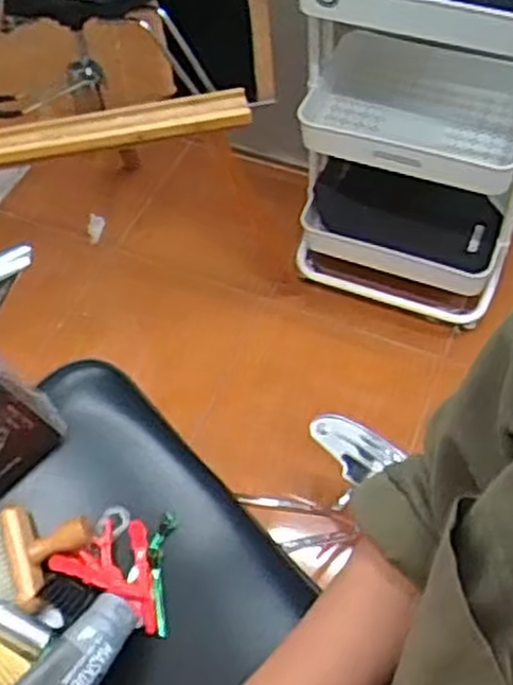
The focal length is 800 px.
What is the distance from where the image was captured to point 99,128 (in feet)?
4.75

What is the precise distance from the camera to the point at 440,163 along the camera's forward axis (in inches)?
56.64

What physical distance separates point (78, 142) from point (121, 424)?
2.124 ft

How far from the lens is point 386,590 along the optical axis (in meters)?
0.44

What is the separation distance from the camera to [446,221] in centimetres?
180.1

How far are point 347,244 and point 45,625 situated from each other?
43.26 inches

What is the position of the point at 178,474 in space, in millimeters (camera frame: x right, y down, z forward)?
(-95, 159, 1001)

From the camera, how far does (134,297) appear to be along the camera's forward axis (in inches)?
76.65

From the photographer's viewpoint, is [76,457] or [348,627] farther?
[76,457]

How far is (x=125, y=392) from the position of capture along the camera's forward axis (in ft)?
3.44

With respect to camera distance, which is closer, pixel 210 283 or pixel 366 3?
pixel 366 3

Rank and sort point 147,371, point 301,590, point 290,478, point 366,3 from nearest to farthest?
point 301,590, point 366,3, point 290,478, point 147,371

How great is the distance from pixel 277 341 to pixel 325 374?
138mm

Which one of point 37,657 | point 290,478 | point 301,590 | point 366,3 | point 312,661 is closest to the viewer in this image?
point 312,661

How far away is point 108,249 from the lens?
1.92 metres

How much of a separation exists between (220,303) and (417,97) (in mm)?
648

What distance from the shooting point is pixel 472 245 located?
178.9 centimetres

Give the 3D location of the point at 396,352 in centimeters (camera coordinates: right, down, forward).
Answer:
(31.0, 2.0, 179.1)

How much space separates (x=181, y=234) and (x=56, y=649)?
51.69 inches

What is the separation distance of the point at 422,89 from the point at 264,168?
58.2 cm

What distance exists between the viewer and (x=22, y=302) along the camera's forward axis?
6.236 ft

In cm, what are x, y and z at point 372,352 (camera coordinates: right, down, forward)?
(26.0, 2.0, 181.6)

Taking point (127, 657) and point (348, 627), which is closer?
point (348, 627)
